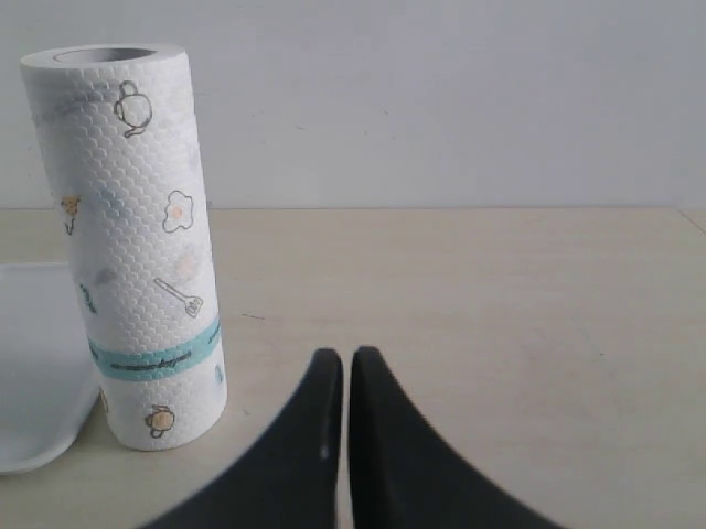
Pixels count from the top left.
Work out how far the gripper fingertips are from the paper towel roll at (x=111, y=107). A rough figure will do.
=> 8 inches.
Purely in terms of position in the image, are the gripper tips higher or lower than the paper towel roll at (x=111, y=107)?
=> Lower.
